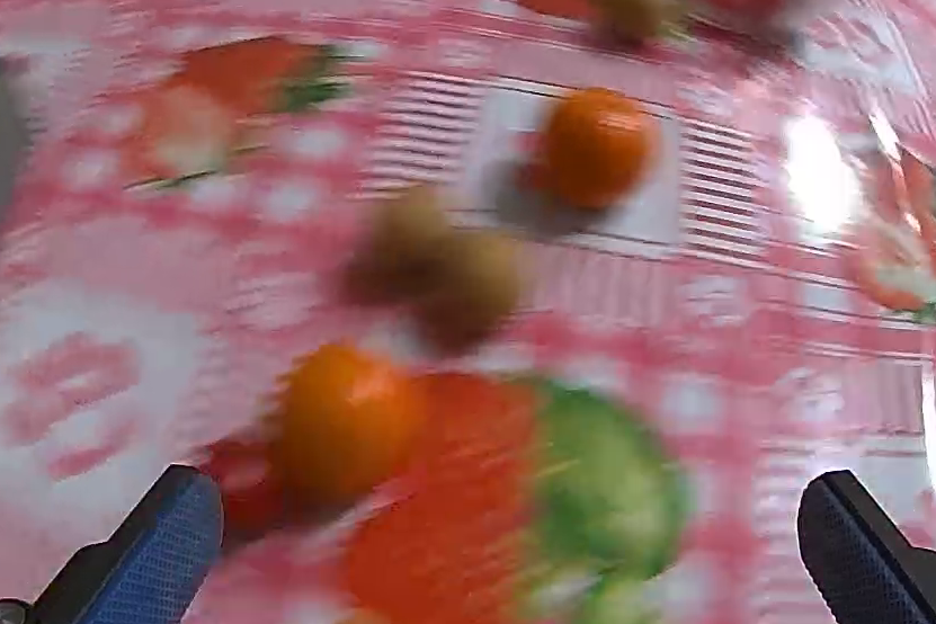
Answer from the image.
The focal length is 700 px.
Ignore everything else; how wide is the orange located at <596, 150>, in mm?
32 millimetres.
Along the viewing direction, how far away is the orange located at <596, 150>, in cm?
20.0 centimetres.
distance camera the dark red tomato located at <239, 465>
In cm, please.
16.2 centimetres.
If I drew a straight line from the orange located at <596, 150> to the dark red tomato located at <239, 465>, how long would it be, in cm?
13.2 centimetres.
